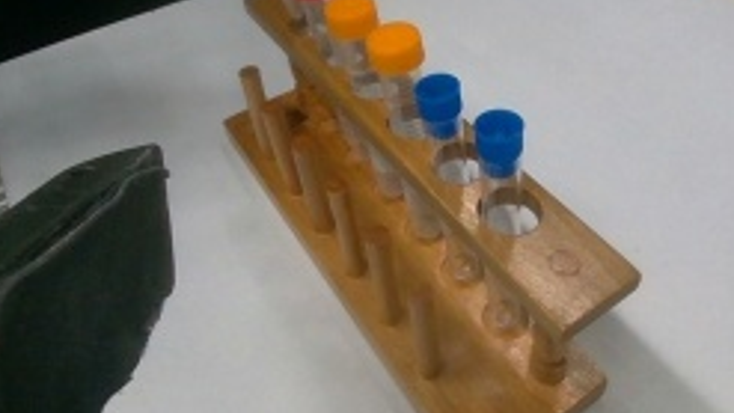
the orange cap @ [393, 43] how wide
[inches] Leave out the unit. 0.8
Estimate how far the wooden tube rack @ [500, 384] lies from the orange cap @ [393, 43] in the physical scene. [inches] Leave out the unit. 5.5
